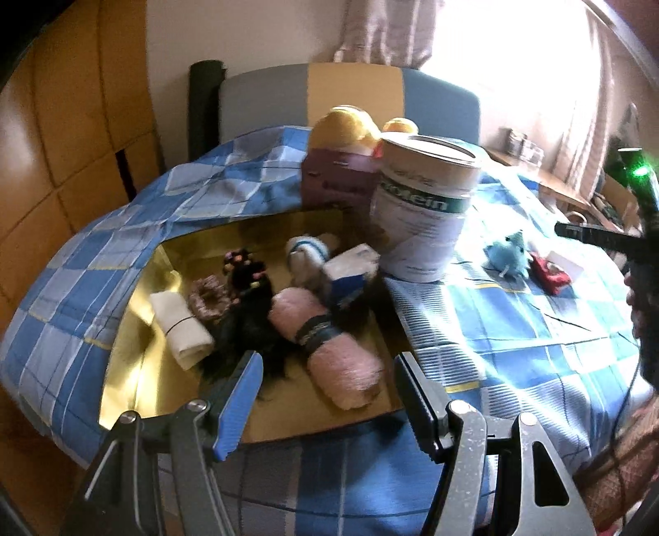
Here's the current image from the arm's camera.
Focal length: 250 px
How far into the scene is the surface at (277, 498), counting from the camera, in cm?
approx. 14.4 cm

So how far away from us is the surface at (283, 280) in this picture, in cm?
approx. 31.6 cm

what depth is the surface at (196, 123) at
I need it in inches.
approx. 33.8 in

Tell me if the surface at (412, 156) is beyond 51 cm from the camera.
no

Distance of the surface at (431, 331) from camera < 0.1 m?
no

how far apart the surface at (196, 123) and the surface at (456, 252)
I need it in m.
approx. 1.171 m

